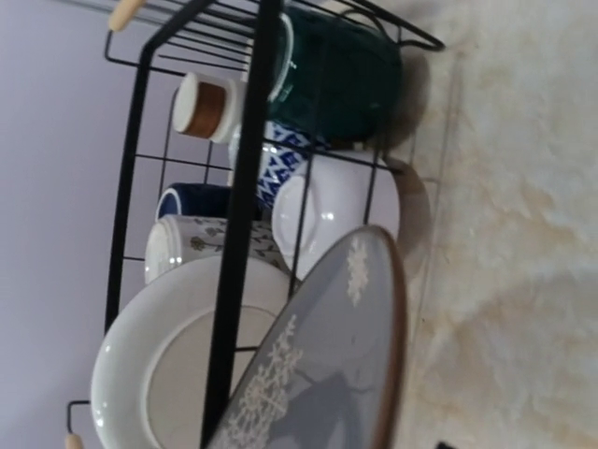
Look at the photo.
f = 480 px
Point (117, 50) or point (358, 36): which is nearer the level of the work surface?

point (358, 36)

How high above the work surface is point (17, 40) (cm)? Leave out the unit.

29.1

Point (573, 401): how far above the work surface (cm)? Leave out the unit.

0.0

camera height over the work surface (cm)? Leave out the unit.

25.5

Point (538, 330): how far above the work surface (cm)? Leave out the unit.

0.0

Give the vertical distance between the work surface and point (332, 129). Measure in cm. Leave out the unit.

5.9

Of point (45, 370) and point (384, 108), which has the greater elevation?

point (45, 370)

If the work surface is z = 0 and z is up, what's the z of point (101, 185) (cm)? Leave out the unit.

15.9

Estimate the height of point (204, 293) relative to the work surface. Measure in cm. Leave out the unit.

12.8

